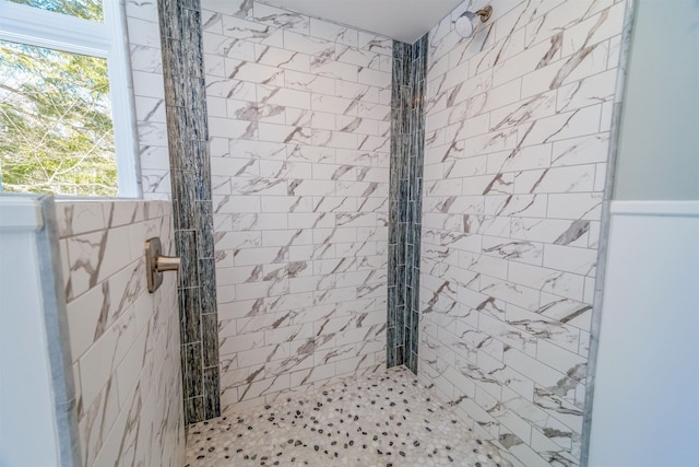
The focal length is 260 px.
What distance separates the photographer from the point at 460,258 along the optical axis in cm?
164

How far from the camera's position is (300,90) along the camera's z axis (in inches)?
65.6

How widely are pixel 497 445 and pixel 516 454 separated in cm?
11

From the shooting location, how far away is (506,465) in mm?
1318

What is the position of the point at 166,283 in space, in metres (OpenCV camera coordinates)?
(-0.77, 0.21, 1.08)

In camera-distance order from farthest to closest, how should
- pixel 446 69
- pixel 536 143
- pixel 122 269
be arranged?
pixel 446 69, pixel 536 143, pixel 122 269

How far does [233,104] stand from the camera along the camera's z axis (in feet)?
4.99

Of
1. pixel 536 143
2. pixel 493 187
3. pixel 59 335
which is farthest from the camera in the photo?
pixel 493 187

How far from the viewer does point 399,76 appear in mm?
1930

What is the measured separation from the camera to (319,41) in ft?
5.53

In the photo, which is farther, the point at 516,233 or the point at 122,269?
the point at 516,233

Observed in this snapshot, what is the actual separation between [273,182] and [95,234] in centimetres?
125

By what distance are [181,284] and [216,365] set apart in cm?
56

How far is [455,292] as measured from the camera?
65.8 inches

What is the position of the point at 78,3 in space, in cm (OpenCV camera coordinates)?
(-112, -95, 106)

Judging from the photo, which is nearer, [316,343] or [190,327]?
[190,327]

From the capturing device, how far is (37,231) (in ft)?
1.03

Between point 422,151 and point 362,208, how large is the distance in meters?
0.62

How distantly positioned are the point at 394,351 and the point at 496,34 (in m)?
2.21

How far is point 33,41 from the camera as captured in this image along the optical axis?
3.12 ft

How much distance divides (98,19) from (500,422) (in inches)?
109

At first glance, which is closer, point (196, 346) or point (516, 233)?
point (516, 233)

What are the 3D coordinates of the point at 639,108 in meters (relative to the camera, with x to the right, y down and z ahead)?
(1.01, -0.43, 0.89)
